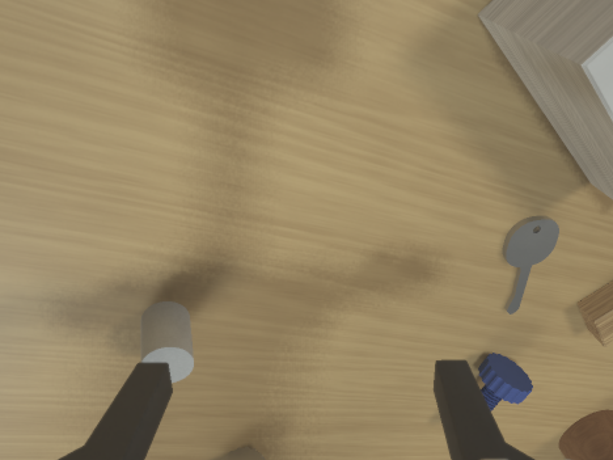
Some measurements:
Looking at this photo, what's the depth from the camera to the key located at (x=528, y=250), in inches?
Roughly 10.1 inches
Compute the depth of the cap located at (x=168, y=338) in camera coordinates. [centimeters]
Roughly 21.1 centimeters
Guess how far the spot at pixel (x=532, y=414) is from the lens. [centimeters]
Roughly 34.7 centimeters
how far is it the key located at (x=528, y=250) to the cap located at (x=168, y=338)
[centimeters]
Roughly 16.9 centimeters
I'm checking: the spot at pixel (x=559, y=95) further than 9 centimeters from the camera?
Yes
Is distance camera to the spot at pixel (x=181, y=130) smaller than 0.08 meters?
No
